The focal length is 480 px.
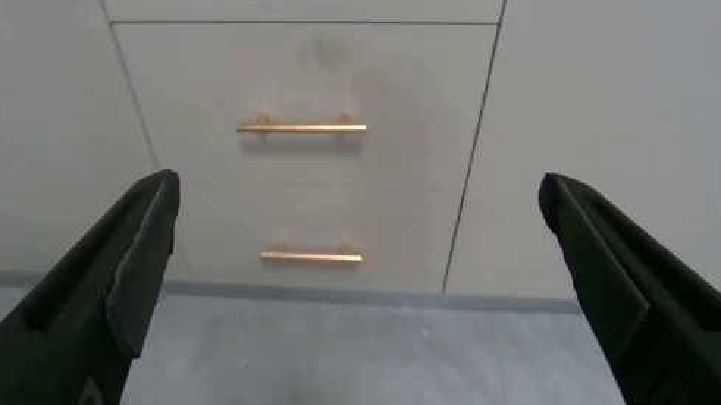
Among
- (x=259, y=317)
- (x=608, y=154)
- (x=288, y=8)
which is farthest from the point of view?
(x=259, y=317)

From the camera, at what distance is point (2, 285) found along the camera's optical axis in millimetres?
901

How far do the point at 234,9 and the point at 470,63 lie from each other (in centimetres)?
27.2

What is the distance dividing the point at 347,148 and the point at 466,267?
33.0cm

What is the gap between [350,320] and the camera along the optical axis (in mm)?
858

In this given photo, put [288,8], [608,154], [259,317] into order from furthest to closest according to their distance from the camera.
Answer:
[259,317] → [608,154] → [288,8]

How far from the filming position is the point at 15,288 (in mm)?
893

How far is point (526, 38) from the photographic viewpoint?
54.1 centimetres

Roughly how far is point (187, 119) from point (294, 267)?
339 mm

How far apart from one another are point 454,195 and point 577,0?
29.3cm

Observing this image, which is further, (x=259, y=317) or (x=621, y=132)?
(x=259, y=317)

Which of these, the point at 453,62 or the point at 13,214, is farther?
the point at 13,214

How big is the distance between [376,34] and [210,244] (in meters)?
0.463

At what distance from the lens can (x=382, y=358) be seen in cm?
81.7

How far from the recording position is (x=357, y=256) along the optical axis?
80.7cm

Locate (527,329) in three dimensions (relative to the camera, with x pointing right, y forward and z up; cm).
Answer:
(28.7, 85.9, -22.0)

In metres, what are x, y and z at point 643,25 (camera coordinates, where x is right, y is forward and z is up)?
(0.302, 0.532, 0.190)

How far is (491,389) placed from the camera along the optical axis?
78.7cm

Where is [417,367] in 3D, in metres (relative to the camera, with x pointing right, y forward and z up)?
(0.092, 0.807, -0.272)

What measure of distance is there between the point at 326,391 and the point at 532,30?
0.600 m

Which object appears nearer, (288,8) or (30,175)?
(288,8)

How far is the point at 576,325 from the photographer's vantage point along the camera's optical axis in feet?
2.849

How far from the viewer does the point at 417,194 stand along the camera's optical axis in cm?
70.4
